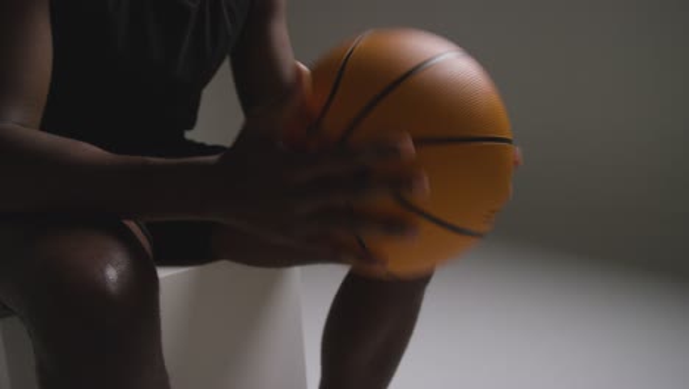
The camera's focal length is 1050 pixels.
the orange basketball at pixel (436,128) real width = 23.5 cm
the orange basketball at pixel (436,128) camera range = 102.9 cm
